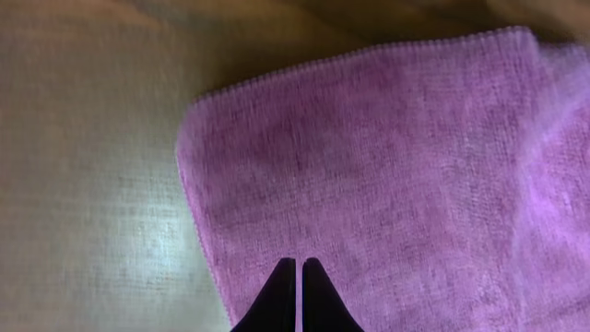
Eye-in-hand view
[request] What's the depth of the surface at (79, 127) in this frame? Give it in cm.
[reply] About 11.5 cm
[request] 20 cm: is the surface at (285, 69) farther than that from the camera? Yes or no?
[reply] No
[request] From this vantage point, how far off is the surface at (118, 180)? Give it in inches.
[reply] About 4.8 in
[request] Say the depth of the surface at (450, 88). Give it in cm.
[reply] About 13.0 cm
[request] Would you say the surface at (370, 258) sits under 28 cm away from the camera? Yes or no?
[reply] Yes
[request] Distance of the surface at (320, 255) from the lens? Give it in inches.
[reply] About 5.4 in
